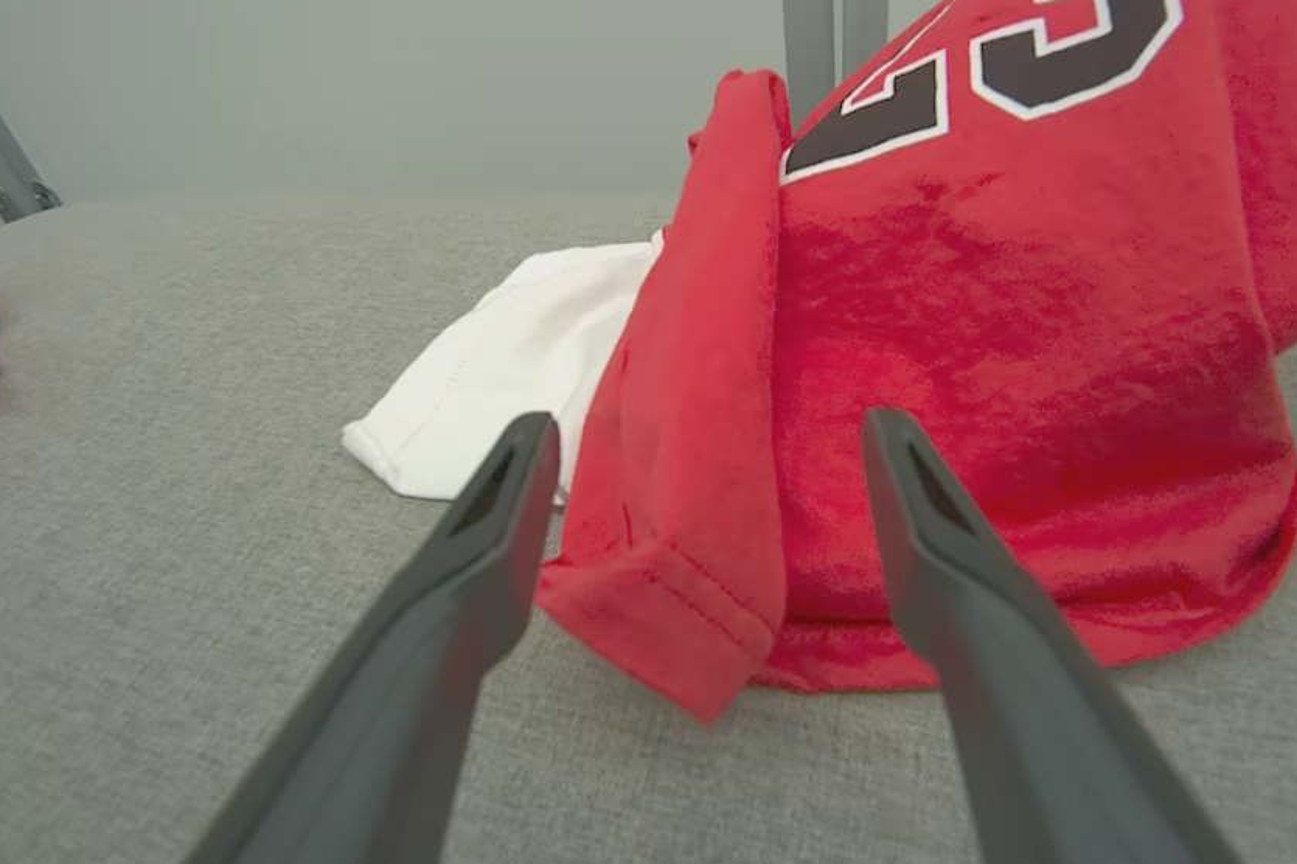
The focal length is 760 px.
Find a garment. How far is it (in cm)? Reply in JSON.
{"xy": [1086, 199], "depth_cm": 15.3}
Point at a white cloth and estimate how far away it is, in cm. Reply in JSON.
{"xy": [513, 362], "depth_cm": 24.4}
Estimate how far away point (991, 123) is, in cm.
17.1
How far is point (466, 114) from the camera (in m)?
0.722
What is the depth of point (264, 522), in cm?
21.1
